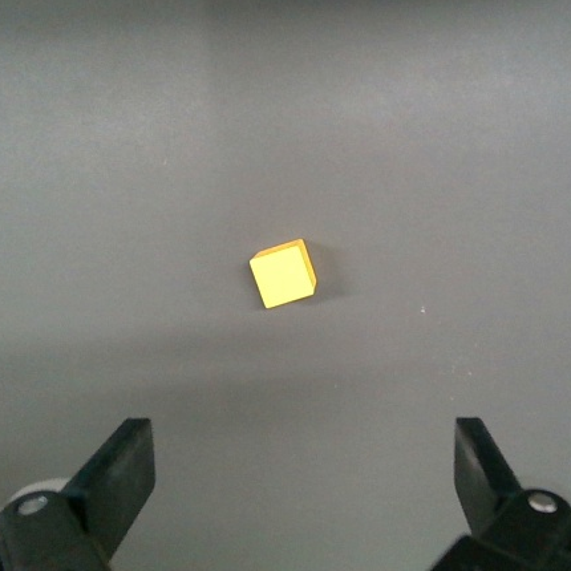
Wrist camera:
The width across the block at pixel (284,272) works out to 5.6cm.
